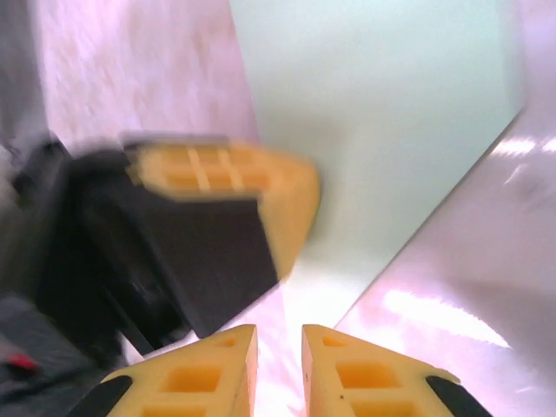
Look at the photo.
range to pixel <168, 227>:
8.6 cm.
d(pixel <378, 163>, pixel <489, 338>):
6.2 cm.
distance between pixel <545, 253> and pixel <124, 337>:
11.6 cm.
